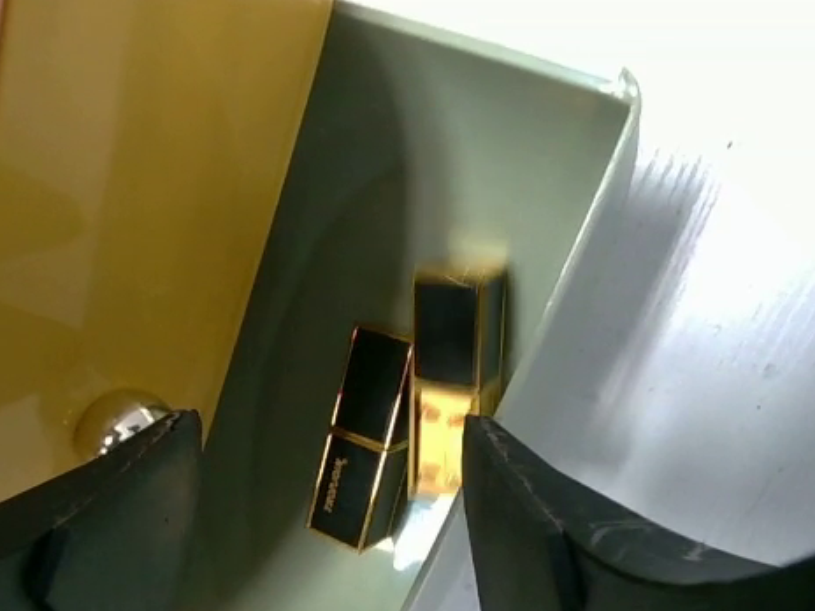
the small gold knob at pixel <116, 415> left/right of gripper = left
